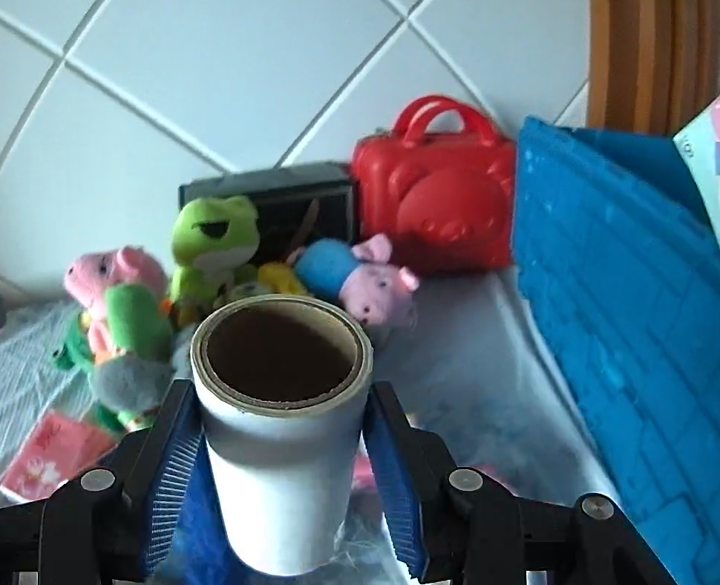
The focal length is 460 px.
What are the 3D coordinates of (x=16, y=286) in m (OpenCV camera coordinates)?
(-0.644, -0.006, 0.690)

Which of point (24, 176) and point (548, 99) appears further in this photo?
point (548, 99)

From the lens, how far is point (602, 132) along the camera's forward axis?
0.558 meters

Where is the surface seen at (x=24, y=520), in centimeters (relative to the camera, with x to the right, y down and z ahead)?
(-5.8, 4.3, 5.9)

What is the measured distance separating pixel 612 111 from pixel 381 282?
27.13 inches

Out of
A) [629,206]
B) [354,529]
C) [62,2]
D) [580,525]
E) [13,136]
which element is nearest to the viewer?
[580,525]

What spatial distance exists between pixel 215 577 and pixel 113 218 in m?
0.625

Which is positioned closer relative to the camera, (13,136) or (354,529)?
(354,529)

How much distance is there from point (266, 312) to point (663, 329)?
0.316 m

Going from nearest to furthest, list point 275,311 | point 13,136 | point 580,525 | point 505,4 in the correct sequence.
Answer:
point 580,525 < point 275,311 < point 13,136 < point 505,4

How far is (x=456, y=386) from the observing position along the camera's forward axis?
56.8 centimetres

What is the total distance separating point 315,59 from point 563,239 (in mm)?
497

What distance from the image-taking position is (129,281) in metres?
0.449

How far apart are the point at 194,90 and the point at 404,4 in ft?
1.296

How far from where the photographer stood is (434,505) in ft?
0.243

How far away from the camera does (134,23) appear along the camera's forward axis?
55.8cm

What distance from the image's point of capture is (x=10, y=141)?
566 mm

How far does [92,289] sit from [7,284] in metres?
0.450

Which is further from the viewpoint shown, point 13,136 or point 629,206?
point 13,136

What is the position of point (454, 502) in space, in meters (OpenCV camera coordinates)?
(0.018, 0.037, 0.074)

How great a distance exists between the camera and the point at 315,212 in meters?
0.686

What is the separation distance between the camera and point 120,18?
545mm

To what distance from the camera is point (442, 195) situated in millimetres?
682
